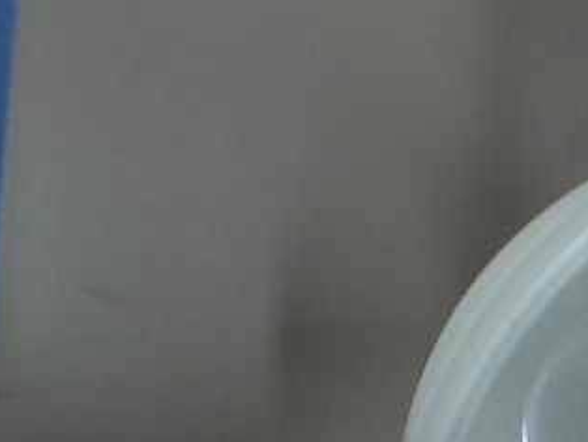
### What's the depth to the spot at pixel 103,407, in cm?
Somewhere near 23.2cm.

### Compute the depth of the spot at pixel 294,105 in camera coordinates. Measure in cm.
Somewhere near 23.0cm.

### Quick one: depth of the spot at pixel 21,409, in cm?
The depth is 23.0cm.

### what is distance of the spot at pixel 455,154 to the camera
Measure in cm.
Around 23.4cm.

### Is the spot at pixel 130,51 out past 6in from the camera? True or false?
True

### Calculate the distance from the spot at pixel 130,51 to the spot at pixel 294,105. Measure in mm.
45mm or so.

